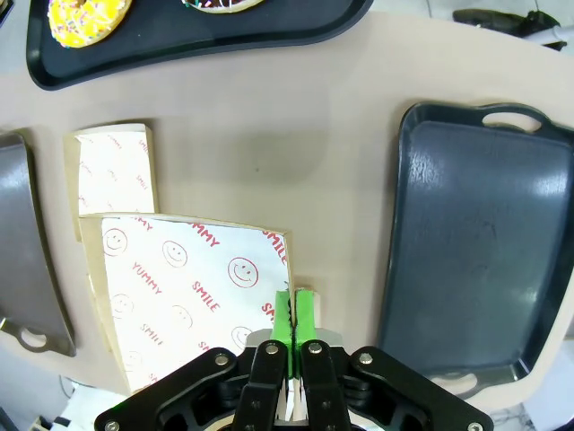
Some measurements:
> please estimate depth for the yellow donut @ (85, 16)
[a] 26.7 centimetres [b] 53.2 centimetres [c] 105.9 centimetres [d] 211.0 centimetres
[a]
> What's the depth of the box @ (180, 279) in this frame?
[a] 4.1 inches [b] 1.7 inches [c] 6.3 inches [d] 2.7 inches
[c]
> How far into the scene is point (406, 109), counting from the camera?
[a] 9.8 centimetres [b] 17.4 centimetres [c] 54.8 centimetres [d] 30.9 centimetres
[d]
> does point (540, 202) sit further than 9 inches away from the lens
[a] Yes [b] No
[a]
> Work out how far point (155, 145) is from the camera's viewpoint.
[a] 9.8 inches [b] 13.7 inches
[b]
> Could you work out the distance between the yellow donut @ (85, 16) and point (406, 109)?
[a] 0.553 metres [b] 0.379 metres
[b]
